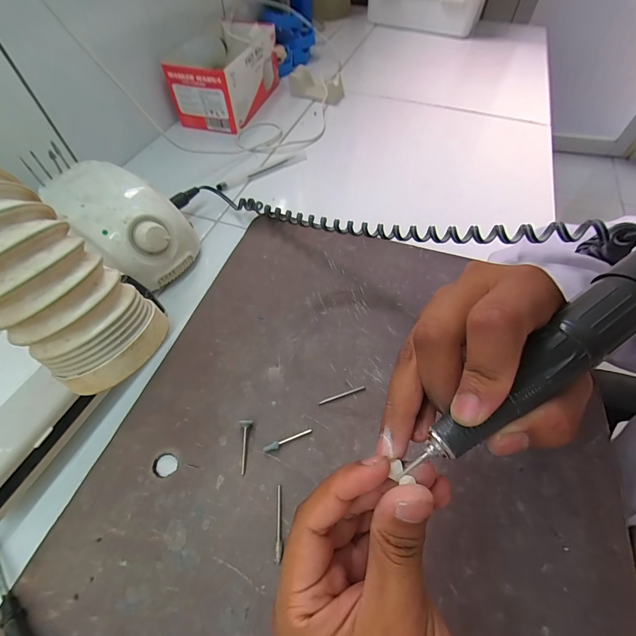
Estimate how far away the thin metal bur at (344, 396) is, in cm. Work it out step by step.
Edge pixels: (318, 404), (365, 387)
Real span ≈ 4.4 cm
Span in the image = √((365 − 318)² + (404 − 387)²) = 50 px
Focal length ≈ 320 px
Depth = focal length × real span / span in the image = 320 × 4.4 / 50 = 28.2 cm
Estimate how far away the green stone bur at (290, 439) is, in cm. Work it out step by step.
Edge pixels: (263, 452), (311, 428)
Real span ≈ 4.3 cm
Span in the image = √((311 − 263)² + (452 − 428)²) = 54 px
Depth = focal length × real span / span in the image = 320 × 4.3 / 54 = 25.5 cm
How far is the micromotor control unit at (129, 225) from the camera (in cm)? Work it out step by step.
Edge pixels: (72, 166), (180, 275)
Real span ≈ 16.4 cm
Span in the image = √((180 − 72)² + (275 − 166)²) = 153 px
Depth = focal length × real span / span in the image = 320 × 16.4 / 153 = 34.3 cm
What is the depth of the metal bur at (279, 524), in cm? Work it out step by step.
Edge pixels: (279, 484), (278, 564)
Real span ≈ 5.7 cm
Span in the image = √((279 − 278)² + (564 − 484)²) = 80 px
Depth = focal length × real span / span in the image = 320 × 5.7 / 80 = 22.8 cm
